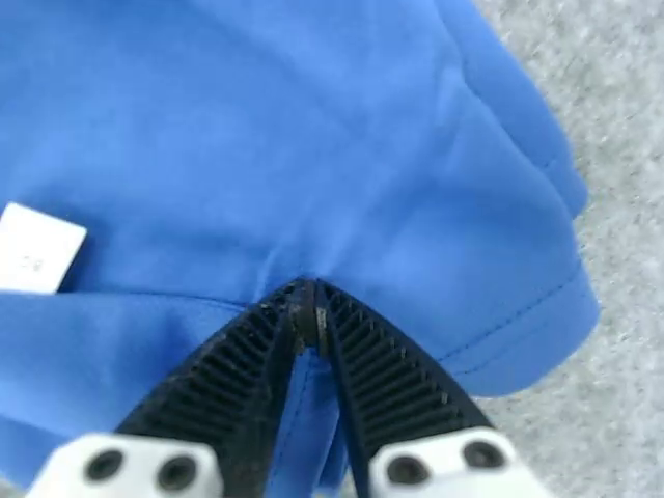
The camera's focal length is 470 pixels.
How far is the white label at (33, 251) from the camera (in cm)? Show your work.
True span: about 2.1 cm
Edge pixels: (19, 292), (46, 215)
Span in pixels = sqrt((46 - 19)^2 + (292 - 215)^2) = 82 px
Depth = focal length * true span / span in pixels = 470 * 2.1 / 82 = 12.0 cm
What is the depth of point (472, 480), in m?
0.071
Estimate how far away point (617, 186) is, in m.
0.152
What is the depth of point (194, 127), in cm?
12.4
